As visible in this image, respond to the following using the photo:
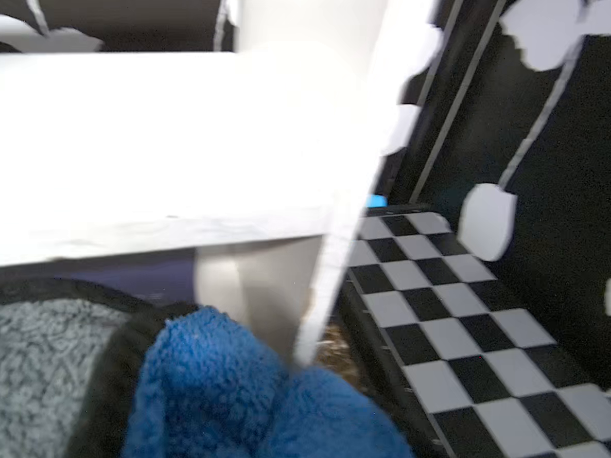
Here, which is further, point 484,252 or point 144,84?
point 484,252

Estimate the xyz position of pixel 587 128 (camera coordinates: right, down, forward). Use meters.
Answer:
(0.244, -0.082, 0.383)

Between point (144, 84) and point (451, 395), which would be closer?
point (144, 84)

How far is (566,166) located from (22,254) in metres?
0.453

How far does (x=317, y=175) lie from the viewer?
0.363ft

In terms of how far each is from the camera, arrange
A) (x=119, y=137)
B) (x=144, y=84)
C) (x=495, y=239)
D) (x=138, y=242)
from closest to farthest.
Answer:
(x=138, y=242) → (x=119, y=137) → (x=144, y=84) → (x=495, y=239)

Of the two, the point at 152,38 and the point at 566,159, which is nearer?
the point at 152,38

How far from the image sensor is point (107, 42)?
1.111ft

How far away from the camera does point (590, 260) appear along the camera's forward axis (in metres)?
0.382

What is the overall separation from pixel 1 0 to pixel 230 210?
382 millimetres

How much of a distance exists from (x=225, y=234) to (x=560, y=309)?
1.372 feet

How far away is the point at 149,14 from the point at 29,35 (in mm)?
121

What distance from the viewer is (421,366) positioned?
32.4cm

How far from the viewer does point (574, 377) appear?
35.3cm

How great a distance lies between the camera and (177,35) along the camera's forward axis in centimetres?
36.2

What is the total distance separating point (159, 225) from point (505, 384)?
13.51 inches

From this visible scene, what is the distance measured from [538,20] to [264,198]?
0.434 metres

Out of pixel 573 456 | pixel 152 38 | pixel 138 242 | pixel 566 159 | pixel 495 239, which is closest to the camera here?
pixel 138 242

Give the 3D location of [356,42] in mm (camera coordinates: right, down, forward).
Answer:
(11, -42, 93)

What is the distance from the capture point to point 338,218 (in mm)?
107

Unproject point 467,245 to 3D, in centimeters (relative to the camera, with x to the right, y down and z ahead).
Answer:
(19.9, 2.3, 50.3)

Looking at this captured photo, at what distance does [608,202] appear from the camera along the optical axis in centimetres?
36.9

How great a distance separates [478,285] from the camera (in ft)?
1.382
